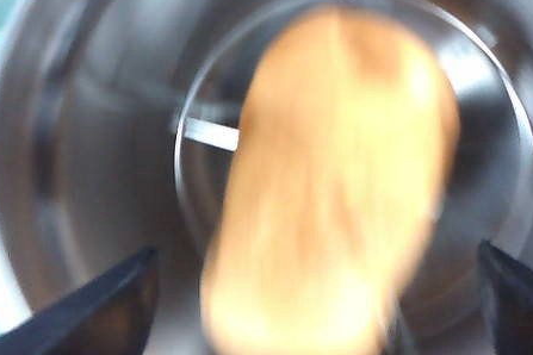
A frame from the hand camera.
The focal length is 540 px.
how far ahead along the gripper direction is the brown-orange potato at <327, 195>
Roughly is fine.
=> 0.01 metres
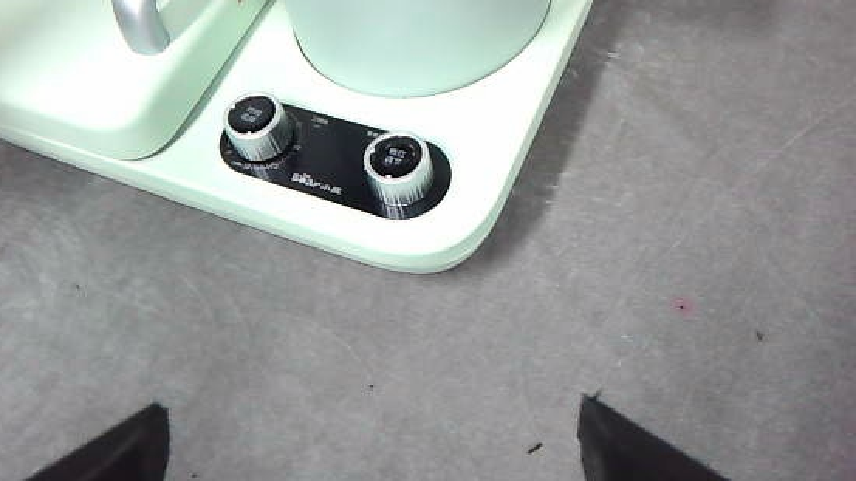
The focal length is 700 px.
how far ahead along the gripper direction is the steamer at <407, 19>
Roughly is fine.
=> 0.25 metres
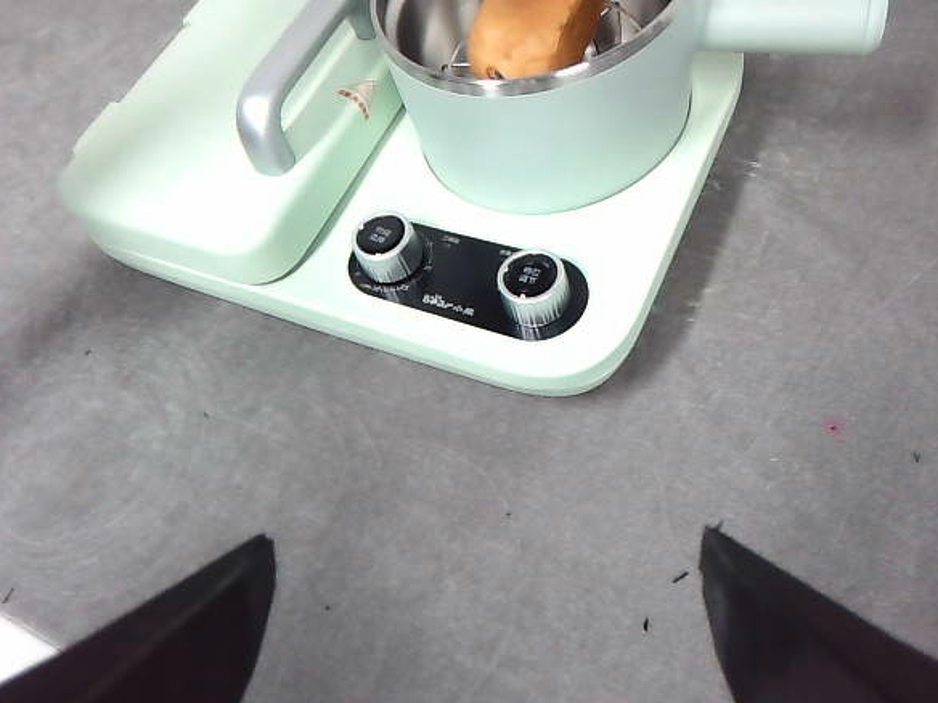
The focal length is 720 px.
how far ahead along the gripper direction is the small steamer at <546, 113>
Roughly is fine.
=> 0.24 metres
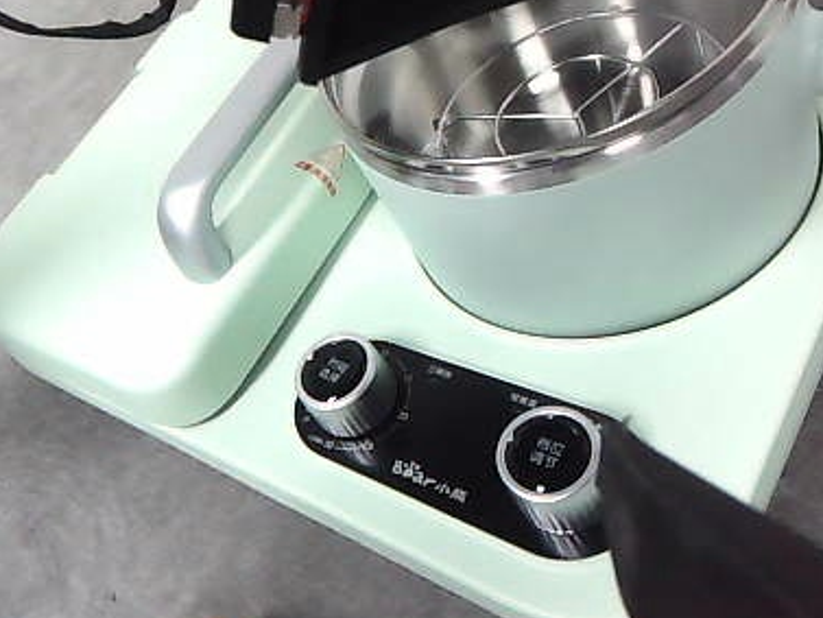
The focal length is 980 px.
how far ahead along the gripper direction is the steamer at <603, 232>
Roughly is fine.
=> 0.17 metres
